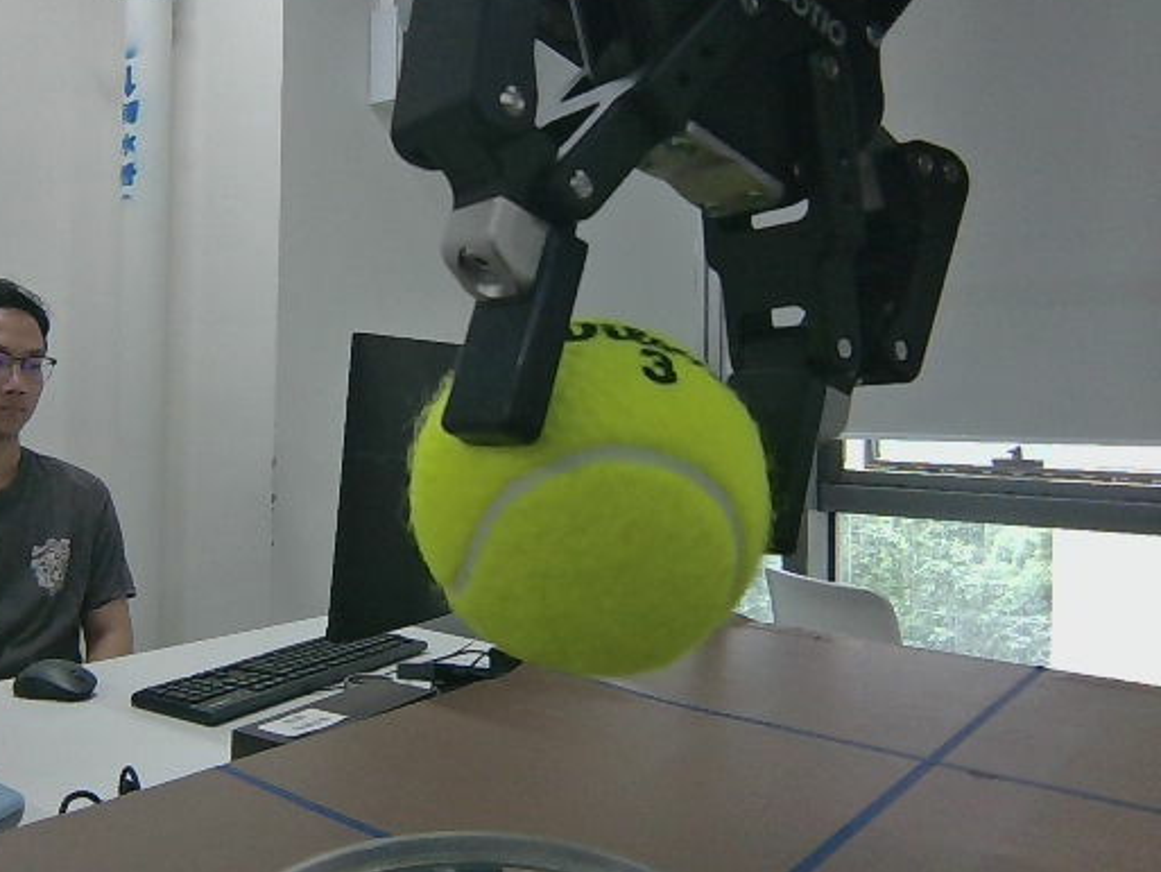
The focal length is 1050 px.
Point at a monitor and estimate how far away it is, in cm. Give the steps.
Location: (383, 590)
Opposite edges: (389, 627), (396, 337)
Span in the image = √((396 - 389)² + (627 - 337)²) = 290 px
Physical span ≈ 30.9 cm
Depth = focal length · physical span / span in the image = 1050 · 30.9 / 290 = 111.9 cm
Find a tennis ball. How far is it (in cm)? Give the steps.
Location: (596, 546)
Opposite edges: (437, 580), (755, 427)
Span in the image = √((755 - 437)² + (580 - 427)²) = 353 px
Physical span ≈ 6.0 cm
Depth = focal length · physical span / span in the image = 1050 · 6.0 / 353 = 17.8 cm
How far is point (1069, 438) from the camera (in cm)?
215.7
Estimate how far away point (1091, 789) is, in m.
0.775
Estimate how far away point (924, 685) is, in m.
1.054
